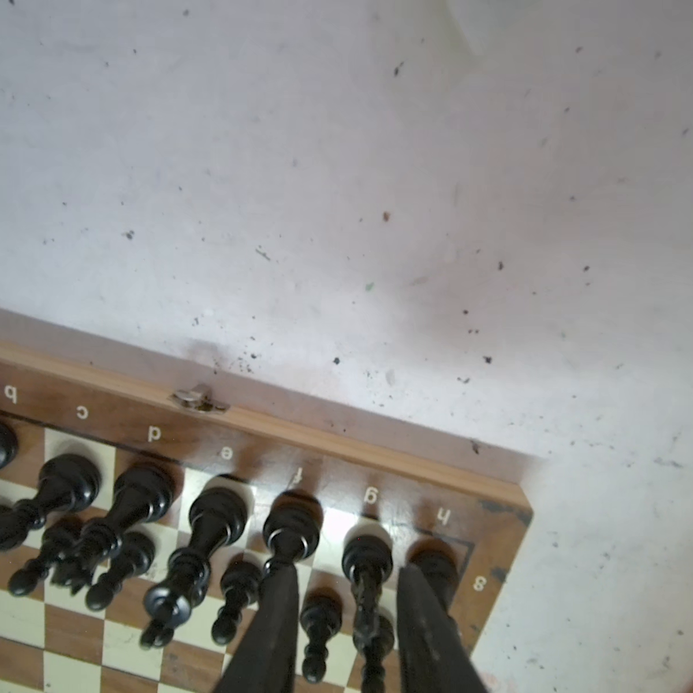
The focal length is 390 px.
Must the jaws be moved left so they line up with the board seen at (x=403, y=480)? No
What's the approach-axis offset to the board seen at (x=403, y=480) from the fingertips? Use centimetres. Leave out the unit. 3.8
